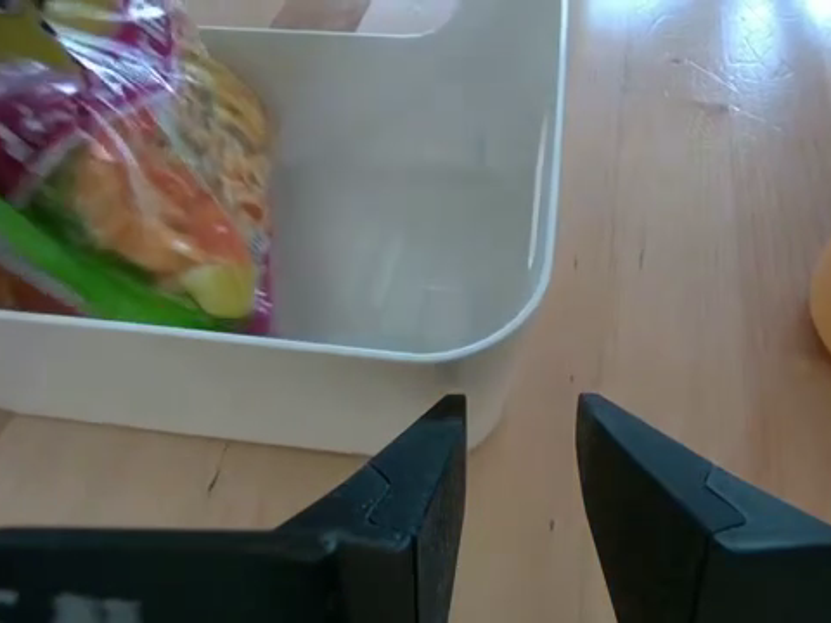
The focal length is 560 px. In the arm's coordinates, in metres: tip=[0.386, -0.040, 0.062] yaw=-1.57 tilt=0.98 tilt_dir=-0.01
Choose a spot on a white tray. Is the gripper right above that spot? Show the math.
White tray: pixel (411, 260)
Where the gripper would land: (501, 518)
Error right in the picture ≈ -0.031 m
Error up in the picture ≈ 0.093 m
Picture right, in the arm's axes = (cos(yaw), sin(yaw)) = (cos(-1.57), sin(-1.57)) = (0.001, -1.000)
Picture up, in the arm's axes = (-sin(yaw), cos(yaw)) = (1.000, 0.001)
Move = error right × picture right + error up × picture up = -0.031 × (0.001, -1.000) + 0.093 × (1.000, 0.001) = (0.093, 0.031) m
Target = tip + move = (0.386, -0.040) + (0.093, 0.031) = (0.479, -0.009) m
Length of the move = √(0.093² + 0.031²) = 0.098 m
Lined up (within 0.02 m)? 0.098 ≥ 0.02, so no
